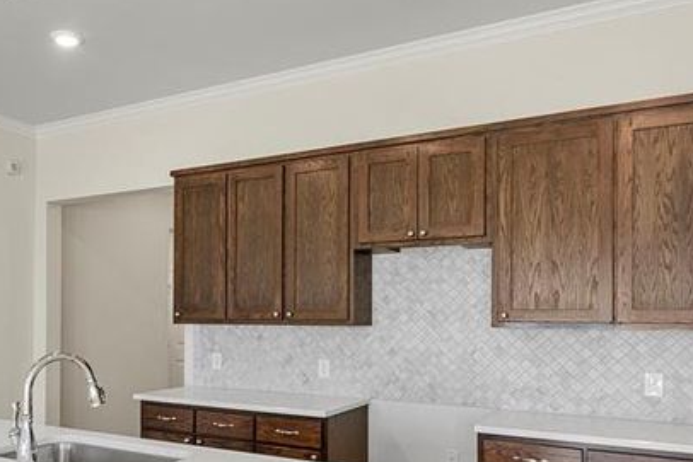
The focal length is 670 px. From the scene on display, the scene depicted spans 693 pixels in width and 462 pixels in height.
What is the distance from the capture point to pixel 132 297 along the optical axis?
20.9ft

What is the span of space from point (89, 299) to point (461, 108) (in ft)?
12.6

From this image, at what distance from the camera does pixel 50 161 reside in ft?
17.4

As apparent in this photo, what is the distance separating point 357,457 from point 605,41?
2.50 meters

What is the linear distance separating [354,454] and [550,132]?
1.96 meters

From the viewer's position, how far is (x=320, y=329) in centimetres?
415

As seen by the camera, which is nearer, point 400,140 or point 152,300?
point 400,140

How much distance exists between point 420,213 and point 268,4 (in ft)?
4.23

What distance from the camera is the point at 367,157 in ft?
12.4

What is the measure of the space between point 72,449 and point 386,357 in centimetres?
201

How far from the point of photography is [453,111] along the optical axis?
3898 mm

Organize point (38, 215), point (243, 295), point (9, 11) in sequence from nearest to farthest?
point (9, 11) → point (243, 295) → point (38, 215)

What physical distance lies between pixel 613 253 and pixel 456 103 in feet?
4.06

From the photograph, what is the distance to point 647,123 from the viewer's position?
3.15 meters

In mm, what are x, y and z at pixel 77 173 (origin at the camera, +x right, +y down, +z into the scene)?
(-2134, -452, 5149)

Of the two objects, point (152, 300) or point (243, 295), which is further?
point (152, 300)

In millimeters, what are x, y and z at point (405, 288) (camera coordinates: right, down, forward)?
(310, 346, 3911)

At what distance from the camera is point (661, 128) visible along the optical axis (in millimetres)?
3126

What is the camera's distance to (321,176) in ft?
12.8

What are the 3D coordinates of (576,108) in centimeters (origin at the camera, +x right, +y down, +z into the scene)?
(109, -58, 361)

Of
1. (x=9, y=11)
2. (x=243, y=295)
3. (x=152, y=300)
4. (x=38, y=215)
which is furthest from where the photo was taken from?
(x=152, y=300)

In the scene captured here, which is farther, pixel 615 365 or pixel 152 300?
pixel 152 300

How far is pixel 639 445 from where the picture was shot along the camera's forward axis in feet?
9.01
